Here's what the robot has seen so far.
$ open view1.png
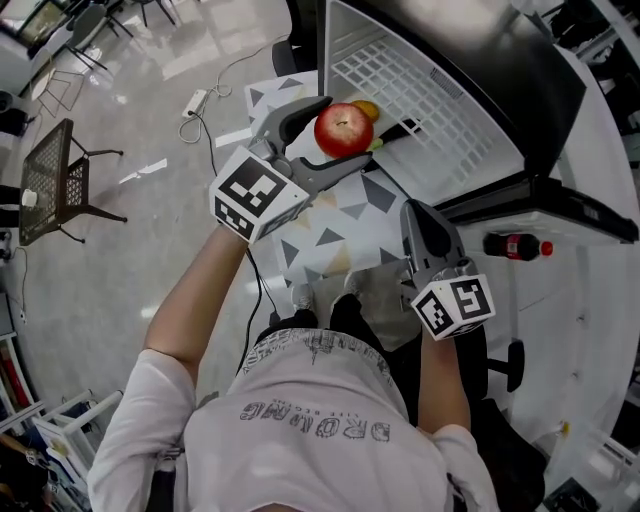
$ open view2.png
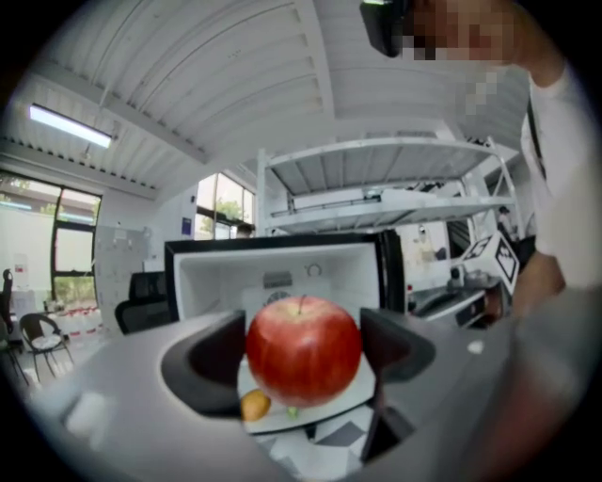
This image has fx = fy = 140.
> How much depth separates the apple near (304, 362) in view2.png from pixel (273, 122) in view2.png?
by 1.40 metres
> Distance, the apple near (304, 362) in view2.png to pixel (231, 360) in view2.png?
Around 0.05 metres.
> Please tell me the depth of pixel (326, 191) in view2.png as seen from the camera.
It's about 1.40 metres away.
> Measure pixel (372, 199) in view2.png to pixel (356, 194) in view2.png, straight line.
It's about 1.37 metres.
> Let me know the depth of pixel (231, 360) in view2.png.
I'd estimate 0.08 metres.
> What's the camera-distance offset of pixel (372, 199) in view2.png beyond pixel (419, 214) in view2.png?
Around 6.04 metres deeper.
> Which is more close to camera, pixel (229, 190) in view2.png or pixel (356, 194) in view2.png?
That would be pixel (229, 190) in view2.png.
